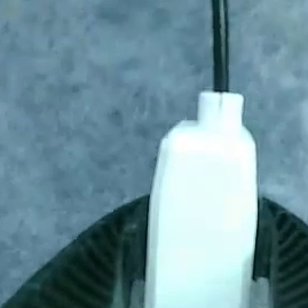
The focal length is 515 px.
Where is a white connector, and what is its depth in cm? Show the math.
Pixel: (201, 280)
Endpoints: (148, 230), (255, 236)
Apparent size = √((255 − 148)² + (236 − 230)²) = 107 px
Real size ≈ 2.3 cm
Depth = focal length × real size / apparent size = 515 × 2.3 / 107 = 11.1 cm
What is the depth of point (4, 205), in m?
0.132
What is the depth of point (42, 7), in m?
0.128
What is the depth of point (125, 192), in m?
0.128
